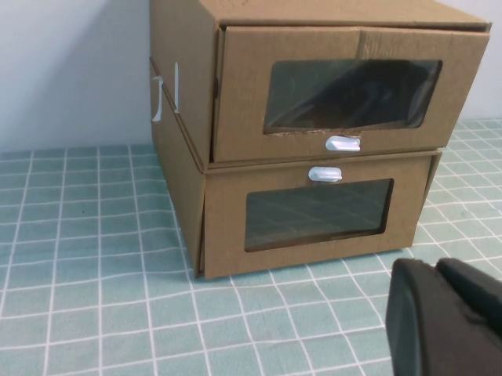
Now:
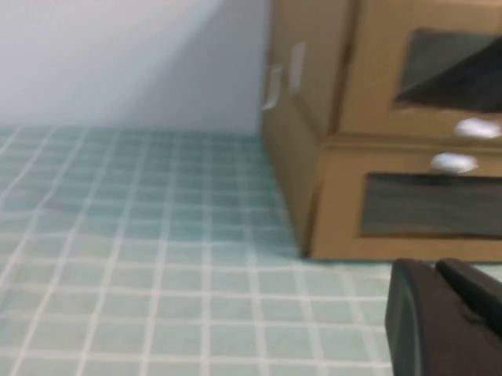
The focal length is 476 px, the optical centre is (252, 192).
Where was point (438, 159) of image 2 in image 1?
[311, 173]
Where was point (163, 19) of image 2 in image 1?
[32, 35]
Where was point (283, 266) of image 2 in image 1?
[178, 291]
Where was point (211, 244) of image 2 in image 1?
[104, 278]
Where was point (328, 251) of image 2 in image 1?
[221, 270]
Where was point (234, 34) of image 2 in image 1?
[112, 44]
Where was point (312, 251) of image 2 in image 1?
[204, 271]
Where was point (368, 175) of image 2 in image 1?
[248, 195]
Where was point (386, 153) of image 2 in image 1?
[263, 174]
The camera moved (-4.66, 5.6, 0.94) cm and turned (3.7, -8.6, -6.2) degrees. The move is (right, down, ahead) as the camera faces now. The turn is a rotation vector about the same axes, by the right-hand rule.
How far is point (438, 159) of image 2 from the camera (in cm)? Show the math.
Match in image 1: (311, 173)
Lens distortion: small
With the camera's turn undone = (311, 173) rotated by (-3.7, 8.6, 6.2) degrees = (385, 214)
Disparity in y = 214 - 159 = 55 px
Pixels from centre = 214 - 192 = 22 px
Depth = (focal length × move down - pixels from centre × move ahead) / disparity = (476 × 5.6 - 22 × 0.94) / 55 = (2665.6 - 20.68) / 55 = 2644.92 / 55 = 48.1 cm
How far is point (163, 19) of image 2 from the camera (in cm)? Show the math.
Match in image 1: (32, 35)
Lens distortion: small
With the camera's turn undone = (32, 35) rotated by (-3.7, 8.6, 6.2) degrees = (132, 58)
Disparity in y = 58 - 19 = 39 px
Pixels from centre = 58 - 192 = -134 px
Depth = (focal length × move down - pixels from centre × move ahead) / disparity = (476 × 5.6 - (-134) × 0.94) / 39 = (2665.6 - (-125.96)) / 39 = 2791.56 / 39 = 71.6 cm
